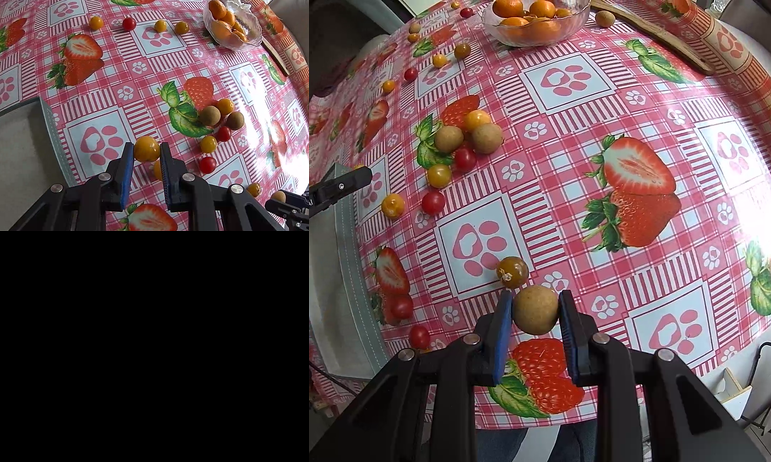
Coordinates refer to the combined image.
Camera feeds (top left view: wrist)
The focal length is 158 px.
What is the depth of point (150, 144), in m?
0.115
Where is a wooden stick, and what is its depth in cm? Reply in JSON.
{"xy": [276, 54], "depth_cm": 27.4}
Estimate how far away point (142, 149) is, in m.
0.114
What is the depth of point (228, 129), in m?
0.180
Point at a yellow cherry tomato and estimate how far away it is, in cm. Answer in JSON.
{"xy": [146, 149], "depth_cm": 11.3}
